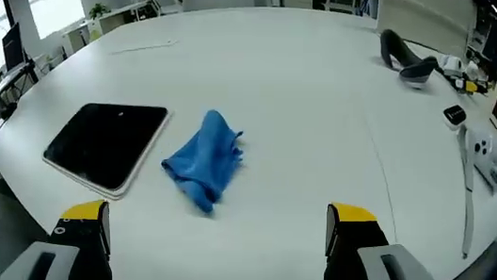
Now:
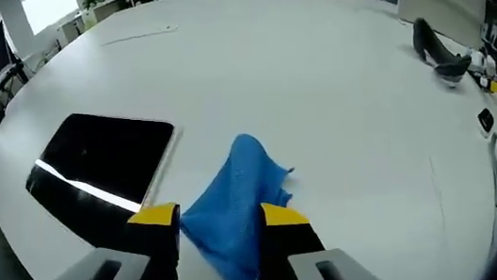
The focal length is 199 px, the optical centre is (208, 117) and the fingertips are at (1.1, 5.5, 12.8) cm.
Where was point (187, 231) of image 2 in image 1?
[168, 167]
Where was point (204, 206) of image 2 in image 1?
[181, 154]
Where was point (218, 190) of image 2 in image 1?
[192, 144]
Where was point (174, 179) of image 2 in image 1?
[163, 143]
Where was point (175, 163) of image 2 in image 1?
[165, 133]
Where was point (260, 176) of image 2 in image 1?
[217, 134]
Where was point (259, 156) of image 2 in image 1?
[218, 123]
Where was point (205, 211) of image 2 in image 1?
[181, 156]
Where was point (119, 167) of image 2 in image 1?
[123, 137]
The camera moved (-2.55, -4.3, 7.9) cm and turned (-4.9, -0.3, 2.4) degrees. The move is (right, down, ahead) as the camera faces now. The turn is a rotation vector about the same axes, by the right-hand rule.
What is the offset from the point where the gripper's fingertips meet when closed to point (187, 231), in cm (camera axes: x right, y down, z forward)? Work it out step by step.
Same point in image 1: (168, 167)
Lens distortion: too large to triangulate
Estimated depth ≈ 13.4 cm
Right of the camera ≈ -1.6 cm
Down from the camera ≈ 8.7 cm
From the fingertips = (right, down, depth) - fingertips = (-1.6, 8.7, 13.4) - (1.1, 5.5, 12.8) = (-2.7, 3.2, 0.6) cm
Would the fingertips close on that exact spot? no
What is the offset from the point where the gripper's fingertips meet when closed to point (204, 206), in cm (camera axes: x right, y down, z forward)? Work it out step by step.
Same point in image 1: (181, 154)
Lens distortion: too large to triangulate
Estimated depth ≈ 14.6 cm
Right of the camera ≈ -0.3 cm
Down from the camera ≈ 7.1 cm
From the fingertips = (right, down, depth) - fingertips = (-0.3, 7.1, 14.6) - (1.1, 5.5, 12.8) = (-1.4, 1.6, 1.8) cm
Would the fingertips close on that exact spot? no
